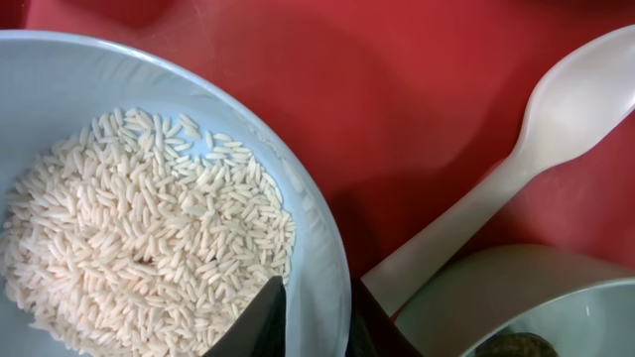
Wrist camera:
**Question:** Where along the depth axis is the spot at pixel (235, 199), counting from the camera? (in m) Number only.
**Answer:** 0.107

**Question:** If I'm looking through this camera, how far away is the spot at pixel (43, 275)? (in m) Number only.
**Answer:** 0.098

**Question:** Let me know the depth of the spot at pixel (524, 40). (in m) Number only.
**Answer:** 0.110

**Question:** Tell me the distance from the viewpoint to the spot at pixel (193, 144). (in m) Number only.
**Answer:** 0.104

**Question:** From where this photo was taken, how far away is the spot at pixel (226, 52)? (in m) Number only.
**Answer:** 0.104

**Question:** How far are the spot at pixel (524, 40) and the spot at pixel (365, 90) from each other? (in m) Number only.
**Answer:** 0.058

**Question:** Find the distance between the spot at pixel (558, 211) and the camera. (in m) Number only.
**Answer:** 0.126

